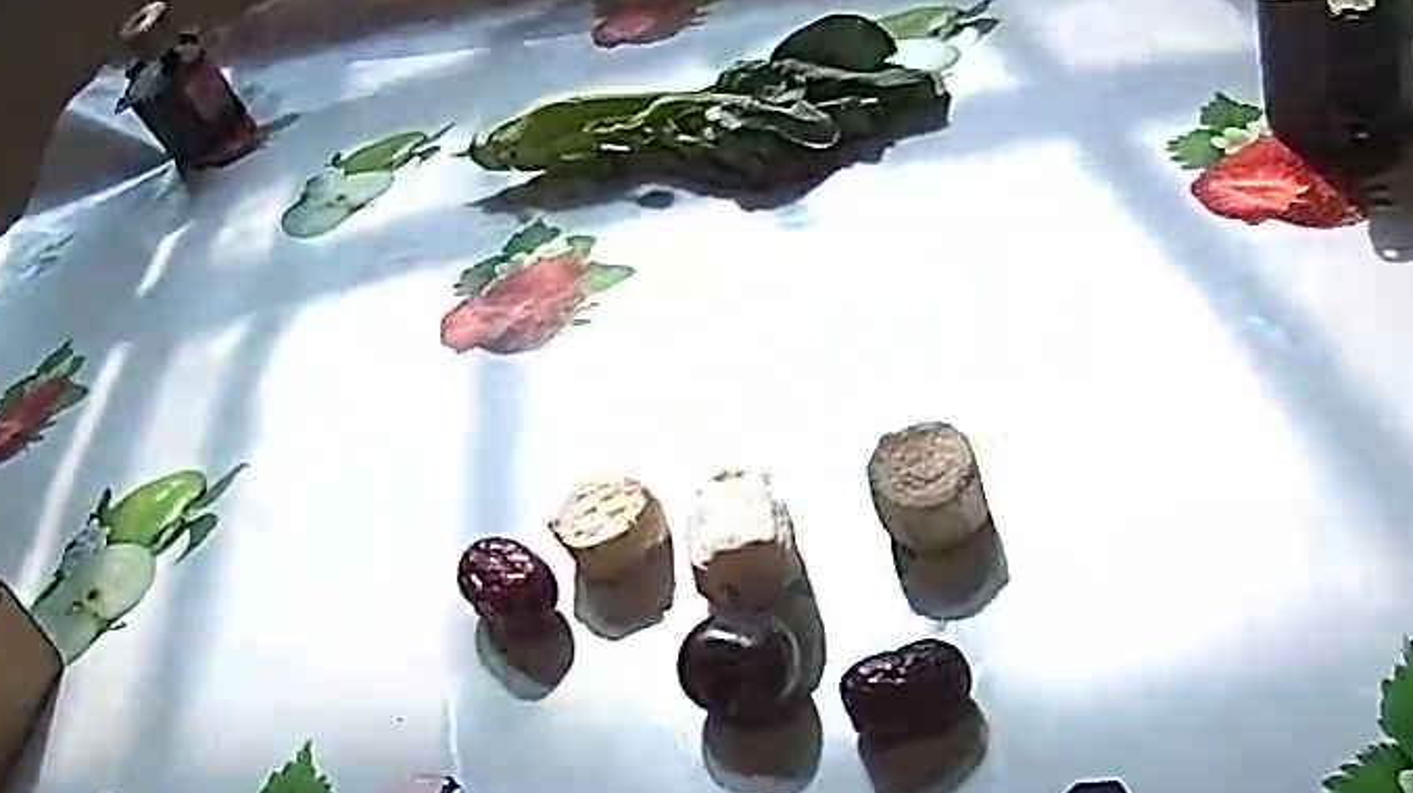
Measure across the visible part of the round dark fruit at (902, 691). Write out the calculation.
Real size ≈ 2.7 cm
Opposite edges: (846, 708), (970, 672)
Size in the image = √((970 − 846)² + (708 − 672)²) = 129 px
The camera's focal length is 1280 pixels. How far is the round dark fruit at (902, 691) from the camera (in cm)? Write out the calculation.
Distance = focal length × real size ÷ size in the image = 1280 × 2.7 ÷ 129 = 26.8 cm
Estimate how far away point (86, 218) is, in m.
0.698
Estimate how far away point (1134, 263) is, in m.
0.365
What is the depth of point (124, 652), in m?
0.367
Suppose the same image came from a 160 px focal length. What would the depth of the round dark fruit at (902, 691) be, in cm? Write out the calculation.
Distance = focal length × real size ÷ size in the image = 160 × 2.7 ÷ 129 = 3.3 cm
